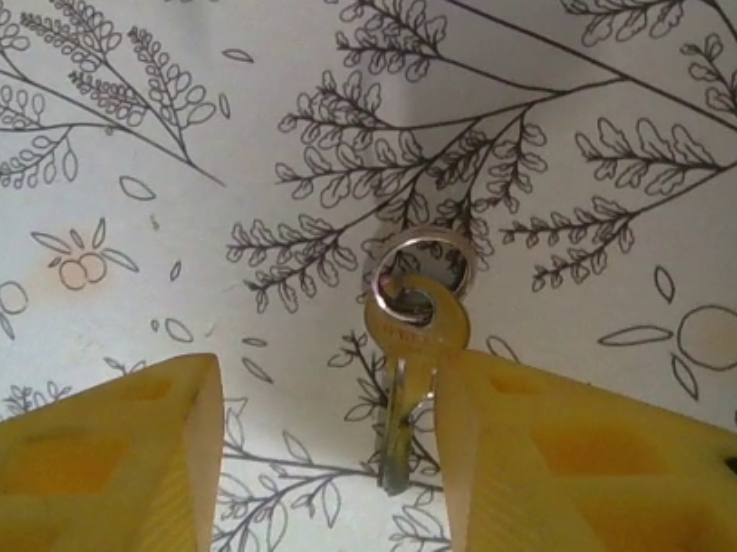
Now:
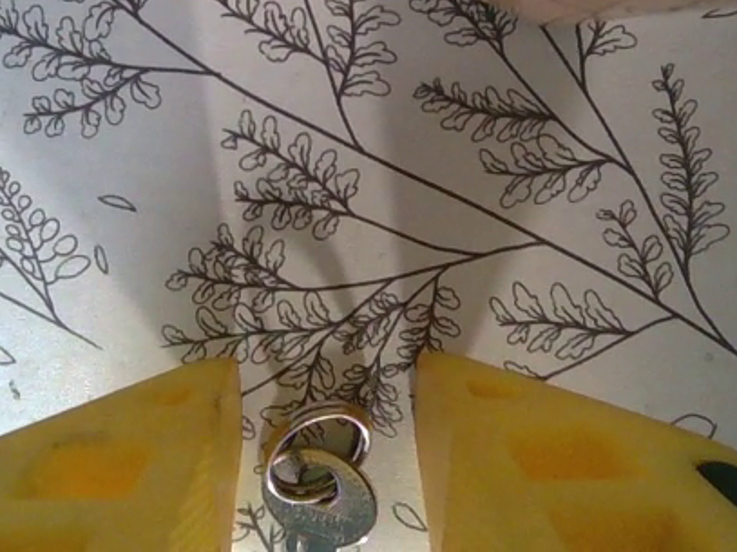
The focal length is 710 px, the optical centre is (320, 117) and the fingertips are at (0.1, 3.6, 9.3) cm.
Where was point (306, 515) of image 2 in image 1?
[405, 339]
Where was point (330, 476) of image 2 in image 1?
[427, 303]
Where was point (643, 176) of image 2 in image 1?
[728, 9]
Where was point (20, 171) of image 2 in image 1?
[160, 32]
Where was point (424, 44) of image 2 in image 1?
out of view
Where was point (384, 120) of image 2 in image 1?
out of view
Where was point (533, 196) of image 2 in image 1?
[614, 34]
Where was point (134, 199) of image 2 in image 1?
[252, 52]
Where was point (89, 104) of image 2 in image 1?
out of view
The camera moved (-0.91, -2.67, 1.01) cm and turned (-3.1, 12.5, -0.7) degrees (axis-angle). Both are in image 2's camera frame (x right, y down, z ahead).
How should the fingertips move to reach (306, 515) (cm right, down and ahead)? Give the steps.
Match in image 1: (405, 339)
Lens distortion: small
Corrected for the turn = (405, 339) rotated by (3.1, -12.5, 0.7) degrees = (247, 297)
Parallax in y = 297 - 515 = -218 px
Pixels from centre = 297 - 117 = 180 px
Depth = (focal length × move down - pixels from centre × move ahead) / parallax = (710 × (-2.67) - 180 × 1.01) / (-218) = (-1895.7 - 181.8) / (-218) = -2077.5 / (-218) = 9.5 cm
Right of the camera = (x - centre x) × depth / focal length = (306 - 320) × 9.5 / 710 = -0.2 cm
Down from the camera = (y - centre y) × depth / focal length = (515 - 117) × 9.5 / 710 = 5.3 cm
Offset = (right, down, depth) - fingertips = (-0.2, 5.3, 9.5) - (0.1, 3.6, 9.3) = (-0.3, 1.7, 0.2) cm
If I closed now, would that point be between the fingertips? maybe
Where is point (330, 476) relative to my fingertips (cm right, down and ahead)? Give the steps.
Match in image 1: (427, 303)
Lens distortion: small
Corrected for the turn = (427, 303) rotated by (3.1, -12.5, 0.7) degrees = (269, 261)
Parallax in y = 261 - 476 = -215 px
Pixels from centre = 261 - 117 = 144 px
Depth = (focal length × move down - pixels from centre × move ahead) / parallax = (710 × (-2.67) - 144 × 1.01) / (-215) = (-1895.7 - 145.44) / (-215) = -2041.14 / (-215) = 9.5 cm
Right of the camera = (x - centre x) × depth / focal length = (330 - 320) × 9.5 / 710 = 0.1 cm
Down from the camera = (y - centre y) × depth / focal length = (476 - 117) × 9.5 / 710 = 4.8 cm
Offset = (right, down, depth) - fingertips = (0.1, 4.8, 9.5) - (0.1, 3.6, 9.3) = (0.0, 1.2, 0.2) cm
If I closed now, would that point be between the fingertips? maybe
